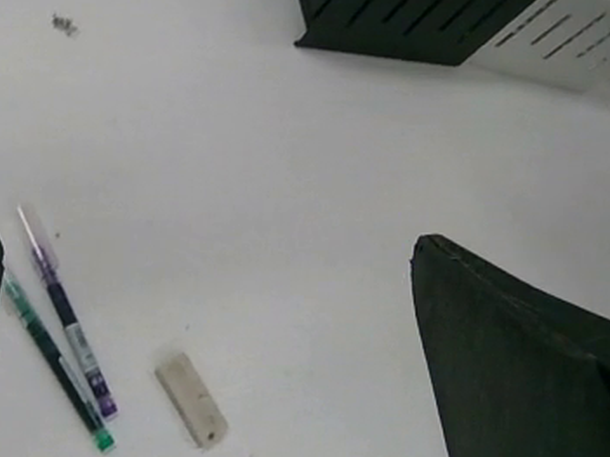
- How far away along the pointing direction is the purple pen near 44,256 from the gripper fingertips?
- about 0.144 m
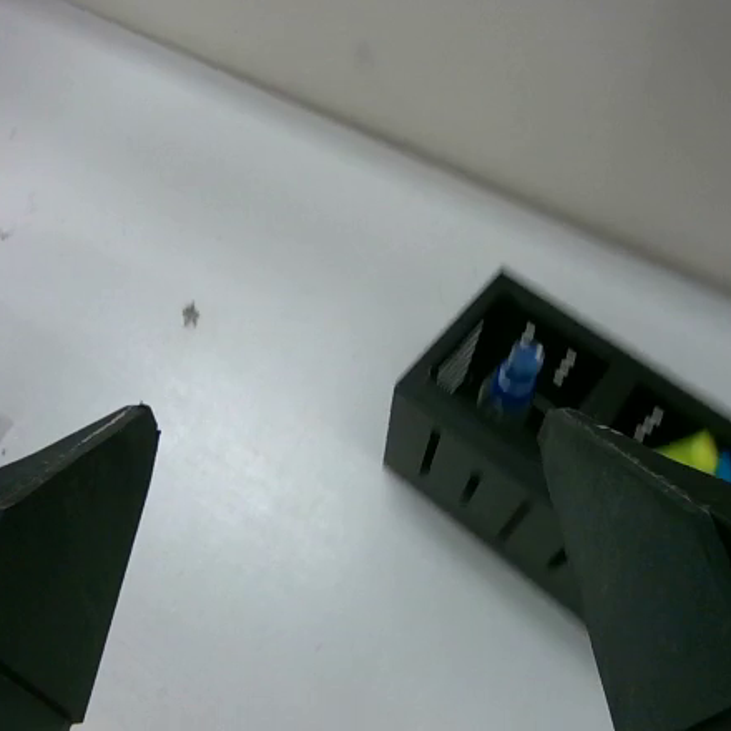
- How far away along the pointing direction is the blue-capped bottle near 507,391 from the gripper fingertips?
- about 0.128 m
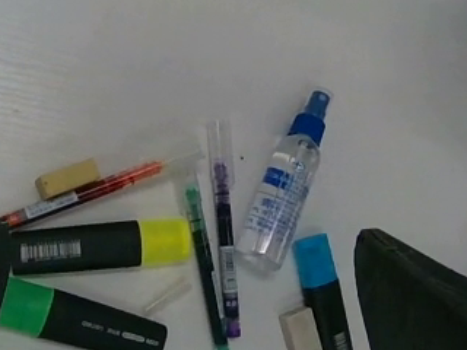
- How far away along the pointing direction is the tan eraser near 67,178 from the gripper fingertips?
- about 0.117 m
